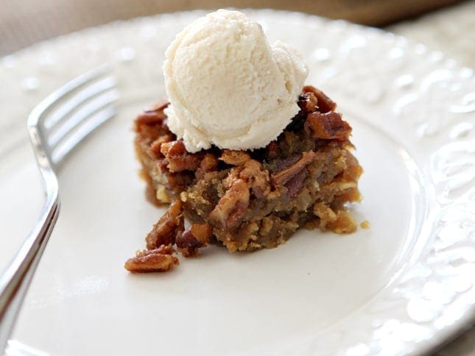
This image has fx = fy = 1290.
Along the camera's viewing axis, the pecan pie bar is 0.370 m out.
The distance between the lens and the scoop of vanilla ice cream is 0.377 m.
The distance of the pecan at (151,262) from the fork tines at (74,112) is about 0.093 m.
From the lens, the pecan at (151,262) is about 0.368 m away.
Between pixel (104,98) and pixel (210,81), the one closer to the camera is pixel (210,81).
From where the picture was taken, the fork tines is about 0.444 m away.
